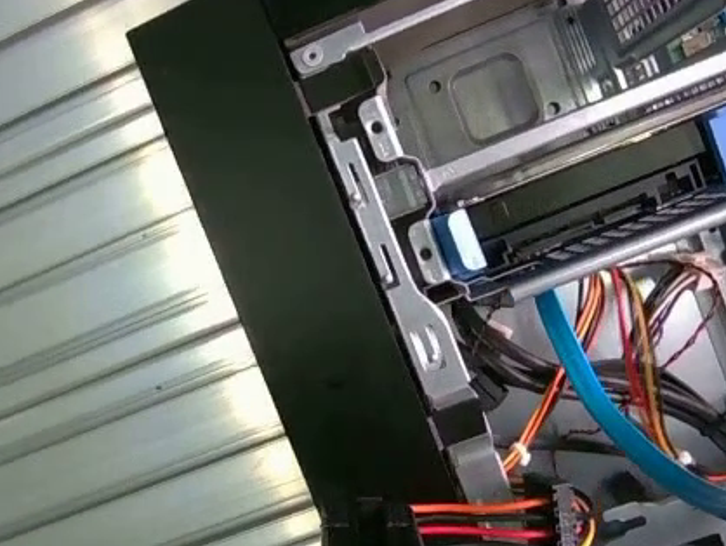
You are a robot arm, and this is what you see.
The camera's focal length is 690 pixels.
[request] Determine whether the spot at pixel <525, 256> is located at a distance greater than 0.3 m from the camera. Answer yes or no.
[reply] No.
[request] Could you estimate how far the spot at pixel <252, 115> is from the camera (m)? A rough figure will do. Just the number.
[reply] 0.17
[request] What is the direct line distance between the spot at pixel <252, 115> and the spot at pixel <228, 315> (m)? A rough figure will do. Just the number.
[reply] 0.20
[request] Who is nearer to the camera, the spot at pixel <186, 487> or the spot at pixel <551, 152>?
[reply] spot at pixel <551, 152>
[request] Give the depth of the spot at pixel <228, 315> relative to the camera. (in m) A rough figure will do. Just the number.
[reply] 0.36
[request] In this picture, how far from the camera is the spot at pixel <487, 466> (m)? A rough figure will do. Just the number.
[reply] 0.18
